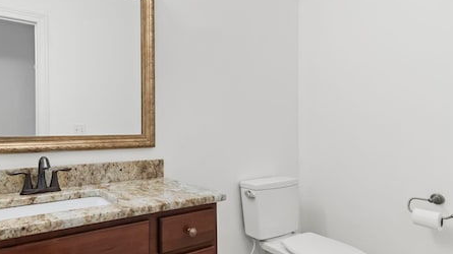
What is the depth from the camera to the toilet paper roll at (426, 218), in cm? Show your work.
Edge pixels: (410, 215), (442, 221)
Real size parallel to the image plane: about 16.8 cm
Apparent size = sqrt((442 - 410)^2 + (221 - 215)^2) = 33 px
Focal length: about 320 px
Distance from the camera = focal length * real size / apparent size = 320 * 16.8 / 33 = 162.9 cm
